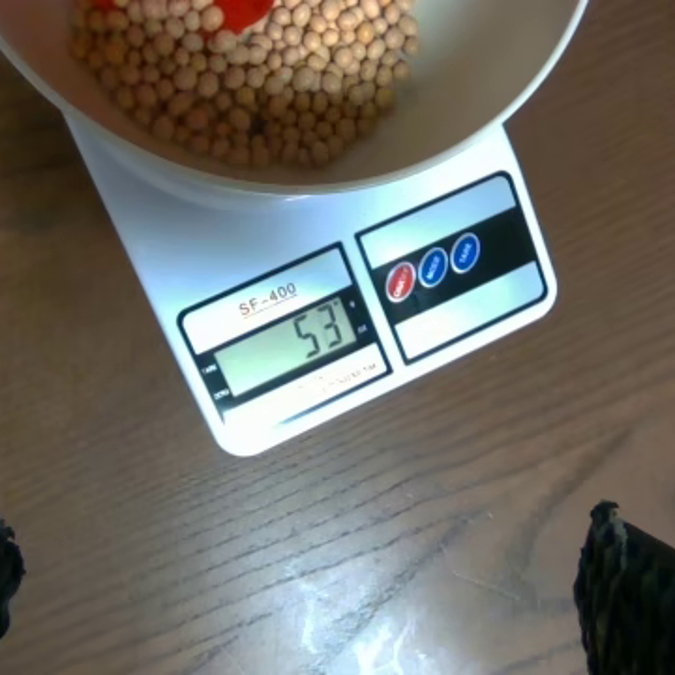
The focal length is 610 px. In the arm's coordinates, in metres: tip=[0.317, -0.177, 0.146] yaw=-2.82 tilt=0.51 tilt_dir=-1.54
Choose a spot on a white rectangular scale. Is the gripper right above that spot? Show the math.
White rectangular scale: pixel (325, 293)
Spot straight below the gripper: (242, 436)
Offset right in the picture: about 0.030 m
Offset up in the picture: about 0.055 m
Picture right, in the arm's axes = (cos(yaw), sin(yaw)) = (cos(-2.82), sin(-2.82)) = (-0.949, -0.316)
Picture up, in the arm's axes = (-sin(yaw), cos(yaw)) = (0.316, -0.949)
Move = offset right * picture right + offset up * picture up = 0.030 * (-0.949, -0.316) + 0.055 * (0.316, -0.949) = (-0.011, -0.062) m
Target = tip + move = (0.317, -0.177) + (-0.011, -0.062) = (0.306, -0.239) m
Distance to move = sqrt((-0.011)^2 + (-0.062)^2) = 0.063 m
Lined up (within 0.02 m)? 0.063 >= 0.02, so no
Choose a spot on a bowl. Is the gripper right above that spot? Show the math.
Bowl: pixel (492, 40)
Spot straight below the gripper: (242, 436)
Offset right in the picture: about 0.069 m
Offset up in the picture: about 0.128 m
Picture right, in the arm's axes = (cos(yaw), sin(yaw)) = (cos(-2.82), sin(-2.82)) = (-0.949, -0.316)
Picture up, in the arm's axes = (-sin(yaw), cos(yaw)) = (0.316, -0.949)
Move = offset right * picture right + offset up * picture up = 0.069 * (-0.949, -0.316) + 0.128 * (0.316, -0.949) = (-0.025, -0.143) m
Target = tip + move = (0.317, -0.177) + (-0.025, -0.143) = (0.292, -0.320) m
Distance to move = sqrt((-0.025)^2 + (-0.143)^2) = 0.145 m
Lined up (within 0.02 m)? 0.145 >= 0.02, so no
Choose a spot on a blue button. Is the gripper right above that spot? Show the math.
Blue button: pixel (467, 250)
Spot straight below the gripper: (242, 436)
Offset right in the picture: about 0.087 m
Offset up in the picture: about 0.073 m
Picture right, in the arm's axes = (cos(yaw), sin(yaw)) = (cos(-2.82), sin(-2.82)) = (-0.949, -0.316)
Picture up, in the arm's axes = (-sin(yaw), cos(yaw)) = (0.316, -0.949)
Move = offset right * picture right + offset up * picture up = 0.087 * (-0.949, -0.316) + 0.073 * (0.316, -0.949) = (-0.059, -0.097) m
Target = tip + move = (0.317, -0.177) + (-0.059, -0.097) = (0.258, -0.274) m
Distance to move = sqrt((-0.059)^2 + (-0.097)^2) = 0.114 m
Lined up (within 0.02 m)? 0.114 >= 0.02, so no
